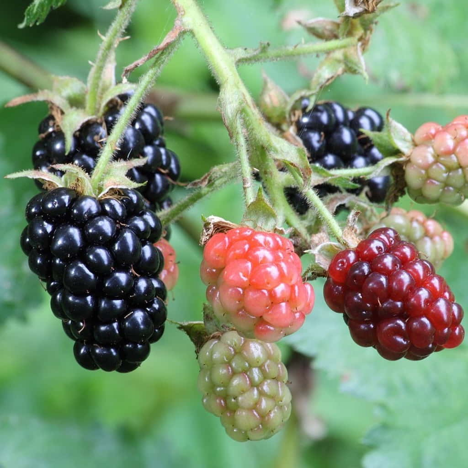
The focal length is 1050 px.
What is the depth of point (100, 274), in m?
0.139
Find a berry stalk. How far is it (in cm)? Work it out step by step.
Position in the image: (129, 113)
Edges: (91, 183), (177, 40)
Size in pixels = √((177 − 91)² + (183 − 40)²) = 167 px
Real size ≈ 2.3 cm
Depth = focal length × real size / size in pixels = 1050 × 2.3 / 167 = 14.5 cm
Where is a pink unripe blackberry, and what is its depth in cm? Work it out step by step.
Position in the image: (256, 284)
Edges: (215, 234), (296, 329)
Size in pixels = √((296 − 215)² + (329 − 234)²) = 125 px
Real size ≈ 1.6 cm
Depth = focal length × real size / size in pixels = 1050 × 1.6 / 125 = 13.4 cm
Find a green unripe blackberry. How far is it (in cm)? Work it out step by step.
Position in the image: (245, 385)
Edges: (219, 336), (270, 436)
Size in pixels = √((270 − 219)² + (436 − 336)²) = 112 px
Real size ≈ 1.6 cm
Depth = focal length × real size / size in pixels = 1050 × 1.6 / 112 = 15.0 cm
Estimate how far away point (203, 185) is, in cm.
15.4
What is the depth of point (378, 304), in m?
0.136
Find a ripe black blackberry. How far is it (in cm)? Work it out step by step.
Position in the image: (99, 273)
Edges: (64, 188), (135, 367)
Size in pixels = √((135 − 64)² + (367 − 188)²) = 193 px
Real size ≈ 2.6 cm
Depth = focal length × real size / size in pixels = 1050 × 2.6 / 193 = 14.1 cm
